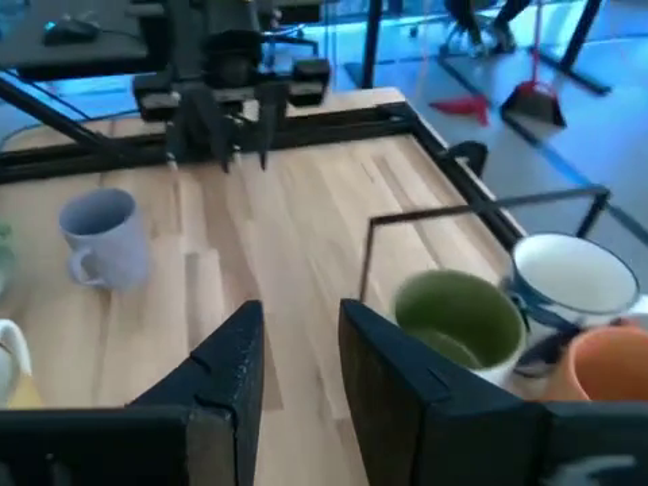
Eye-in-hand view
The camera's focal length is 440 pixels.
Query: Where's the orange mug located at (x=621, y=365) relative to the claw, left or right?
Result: right
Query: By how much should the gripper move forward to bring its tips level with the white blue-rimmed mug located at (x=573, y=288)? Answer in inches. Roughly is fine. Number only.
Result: 8
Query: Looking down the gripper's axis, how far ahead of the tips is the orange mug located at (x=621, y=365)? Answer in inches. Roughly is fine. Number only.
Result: 6
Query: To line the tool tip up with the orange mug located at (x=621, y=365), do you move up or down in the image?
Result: down
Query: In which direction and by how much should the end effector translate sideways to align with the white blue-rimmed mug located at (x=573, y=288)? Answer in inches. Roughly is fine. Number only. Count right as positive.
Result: +9
